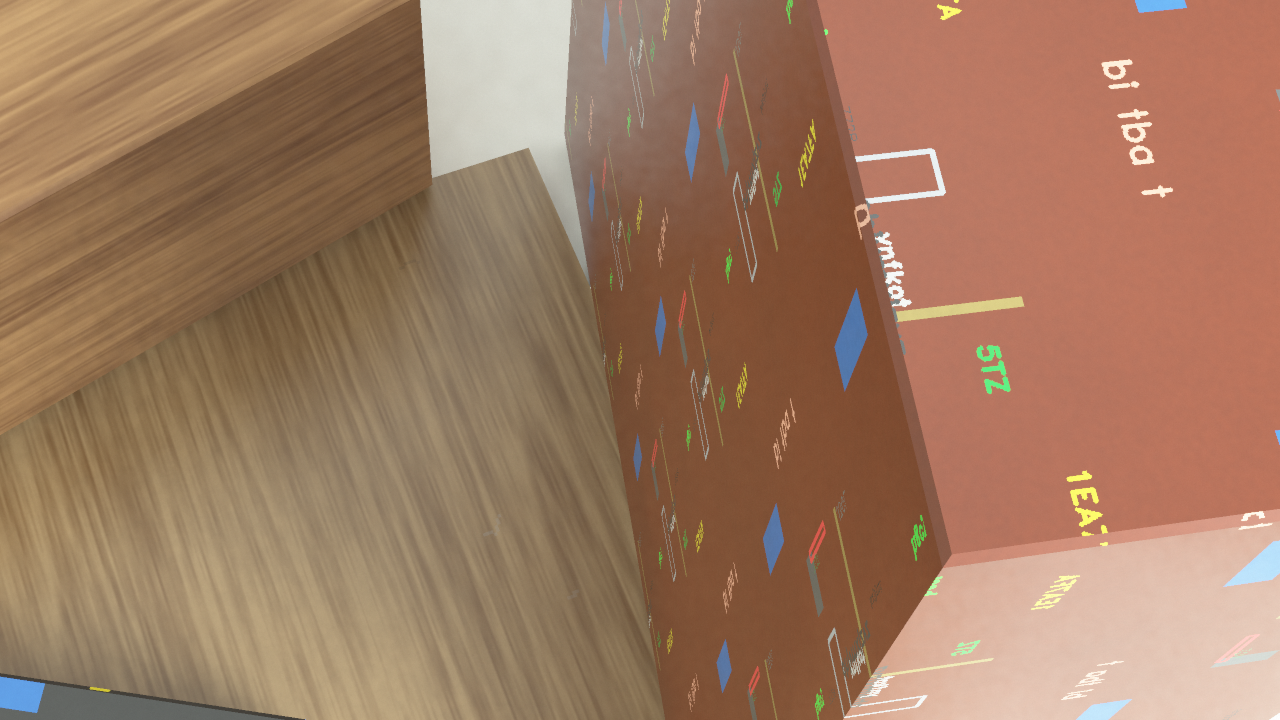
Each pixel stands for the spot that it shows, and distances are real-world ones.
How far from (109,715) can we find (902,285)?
0.207 m

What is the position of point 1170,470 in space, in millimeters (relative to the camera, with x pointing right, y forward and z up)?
(44, 157, -9)

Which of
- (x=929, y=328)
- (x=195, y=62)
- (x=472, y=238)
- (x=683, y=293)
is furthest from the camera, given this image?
(x=472, y=238)

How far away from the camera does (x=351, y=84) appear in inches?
13.60

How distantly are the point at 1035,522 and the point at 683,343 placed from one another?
0.124m

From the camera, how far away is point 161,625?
1.163 ft

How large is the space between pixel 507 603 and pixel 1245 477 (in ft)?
0.722

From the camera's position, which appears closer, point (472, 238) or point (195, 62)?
point (195, 62)

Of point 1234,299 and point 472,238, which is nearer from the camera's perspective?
point 1234,299

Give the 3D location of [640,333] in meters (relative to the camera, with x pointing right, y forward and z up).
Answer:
(0.000, 0.321, 0.004)

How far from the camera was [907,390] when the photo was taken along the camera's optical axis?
159 millimetres

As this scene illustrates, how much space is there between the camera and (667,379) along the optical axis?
0.969 feet

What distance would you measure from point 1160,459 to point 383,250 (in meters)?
0.254

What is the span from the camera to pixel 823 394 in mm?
188

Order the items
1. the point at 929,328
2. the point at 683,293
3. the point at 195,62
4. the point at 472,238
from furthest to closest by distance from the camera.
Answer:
the point at 472,238, the point at 195,62, the point at 683,293, the point at 929,328

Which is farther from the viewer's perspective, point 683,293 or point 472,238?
point 472,238

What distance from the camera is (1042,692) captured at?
0.202 metres

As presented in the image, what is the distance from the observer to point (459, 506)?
0.368 m

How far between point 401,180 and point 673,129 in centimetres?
13.7

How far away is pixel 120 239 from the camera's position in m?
0.339

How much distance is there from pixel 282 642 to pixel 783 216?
0.190 meters

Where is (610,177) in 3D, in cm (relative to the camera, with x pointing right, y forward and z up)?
(-0.5, 33.5, 3.2)

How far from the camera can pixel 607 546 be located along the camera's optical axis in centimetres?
36.7
